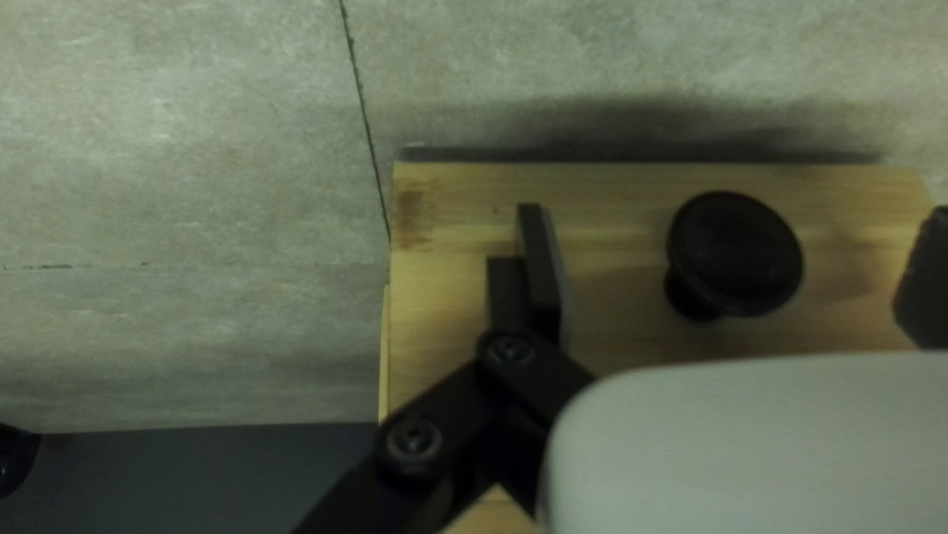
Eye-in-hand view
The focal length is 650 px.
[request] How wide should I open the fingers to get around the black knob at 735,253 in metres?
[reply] about 0.033 meters
